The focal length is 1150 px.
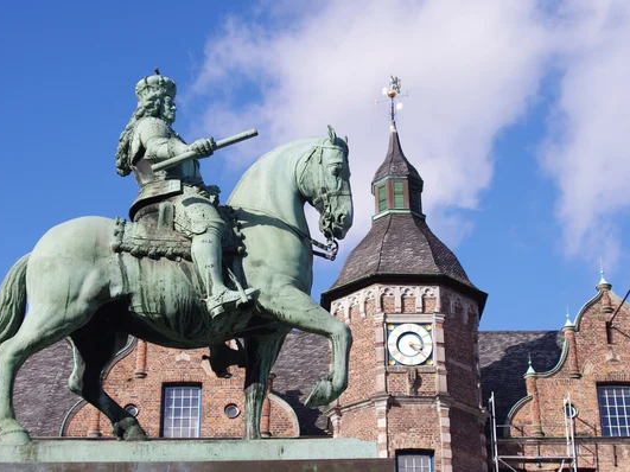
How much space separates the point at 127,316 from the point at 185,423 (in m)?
21.6

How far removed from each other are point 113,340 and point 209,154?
192 centimetres

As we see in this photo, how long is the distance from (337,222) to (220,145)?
1238mm

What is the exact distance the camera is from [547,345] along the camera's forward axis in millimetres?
36418

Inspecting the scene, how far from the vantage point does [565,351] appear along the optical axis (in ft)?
109

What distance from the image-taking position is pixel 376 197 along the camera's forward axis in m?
36.3

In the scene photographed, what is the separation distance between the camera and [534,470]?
1225 inches

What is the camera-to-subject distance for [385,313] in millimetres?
31442

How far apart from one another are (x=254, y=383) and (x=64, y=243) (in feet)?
6.66

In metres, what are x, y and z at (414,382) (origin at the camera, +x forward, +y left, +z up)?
(30.39, -2.63, -3.87)

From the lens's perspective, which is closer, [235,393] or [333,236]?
[333,236]

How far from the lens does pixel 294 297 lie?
379 inches

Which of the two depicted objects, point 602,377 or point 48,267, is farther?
point 602,377

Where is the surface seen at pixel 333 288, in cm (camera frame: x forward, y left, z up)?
(3282, -54, -151)

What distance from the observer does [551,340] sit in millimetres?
36701

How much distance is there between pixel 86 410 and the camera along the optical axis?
3052 cm

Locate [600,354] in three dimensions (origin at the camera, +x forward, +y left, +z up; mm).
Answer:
(33301, -8259, -3410)

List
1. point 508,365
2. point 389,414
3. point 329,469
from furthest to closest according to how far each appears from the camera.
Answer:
1. point 508,365
2. point 389,414
3. point 329,469

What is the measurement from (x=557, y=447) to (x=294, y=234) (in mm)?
23215

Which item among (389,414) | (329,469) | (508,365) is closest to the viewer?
(329,469)

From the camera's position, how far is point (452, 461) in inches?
1159

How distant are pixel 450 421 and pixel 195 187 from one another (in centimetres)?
2109

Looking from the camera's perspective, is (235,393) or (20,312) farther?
(235,393)
